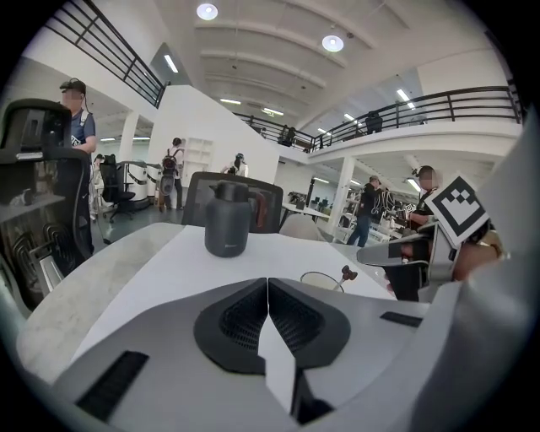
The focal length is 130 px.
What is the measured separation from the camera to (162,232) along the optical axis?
1.280 feet

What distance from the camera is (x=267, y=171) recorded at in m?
3.444

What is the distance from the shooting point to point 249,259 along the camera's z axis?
0.369m

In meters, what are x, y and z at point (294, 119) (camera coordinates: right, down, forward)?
(1.427, -5.404, 5.922)

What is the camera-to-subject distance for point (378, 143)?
1.876m

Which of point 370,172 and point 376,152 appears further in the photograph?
point 370,172

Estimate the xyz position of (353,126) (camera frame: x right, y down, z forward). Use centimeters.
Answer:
(246.6, -263.1, 283.0)

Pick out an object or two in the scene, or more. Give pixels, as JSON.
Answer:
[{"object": "thin spoon", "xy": [346, 272]}]

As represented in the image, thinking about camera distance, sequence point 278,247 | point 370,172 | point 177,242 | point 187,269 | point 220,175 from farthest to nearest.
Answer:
1. point 370,172
2. point 220,175
3. point 278,247
4. point 177,242
5. point 187,269

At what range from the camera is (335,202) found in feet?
10.834

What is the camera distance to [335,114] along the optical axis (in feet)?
13.802

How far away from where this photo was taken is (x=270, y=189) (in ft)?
2.078

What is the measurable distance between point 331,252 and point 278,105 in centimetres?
747.9

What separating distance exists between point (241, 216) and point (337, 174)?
5.739 metres

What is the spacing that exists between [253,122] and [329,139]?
2879 millimetres

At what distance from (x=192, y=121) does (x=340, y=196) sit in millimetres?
4376

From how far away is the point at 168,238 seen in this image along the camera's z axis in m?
0.368

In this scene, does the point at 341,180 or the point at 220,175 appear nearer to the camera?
the point at 220,175
